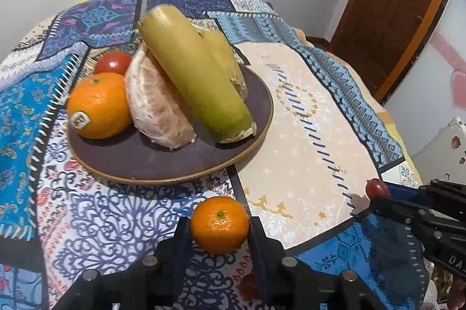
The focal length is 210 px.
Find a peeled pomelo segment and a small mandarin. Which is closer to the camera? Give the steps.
Peeled pomelo segment: pixel (157, 106), depth ~ 12.6 cm
Small mandarin: pixel (219, 225), depth ~ 10.3 cm
Comparison: 10.3 < 12.6
Closer: small mandarin
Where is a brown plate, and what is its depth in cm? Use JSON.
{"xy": [160, 163], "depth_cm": 13.8}
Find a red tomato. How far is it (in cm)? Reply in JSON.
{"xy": [114, 62], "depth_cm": 15.5}
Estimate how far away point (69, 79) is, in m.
0.189
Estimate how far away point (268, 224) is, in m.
0.138
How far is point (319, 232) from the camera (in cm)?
13.9
